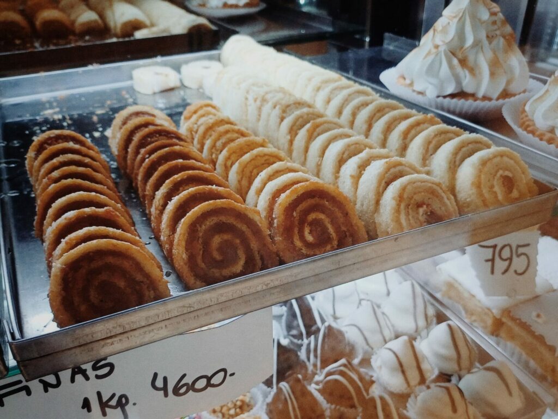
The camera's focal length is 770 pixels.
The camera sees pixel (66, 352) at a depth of 340 mm.
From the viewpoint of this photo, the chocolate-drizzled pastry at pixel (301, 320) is 508 mm away.
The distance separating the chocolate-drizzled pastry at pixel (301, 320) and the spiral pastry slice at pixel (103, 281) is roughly 175 mm.
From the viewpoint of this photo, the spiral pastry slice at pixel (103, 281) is 369 mm away.
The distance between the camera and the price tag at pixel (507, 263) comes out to 458 mm.
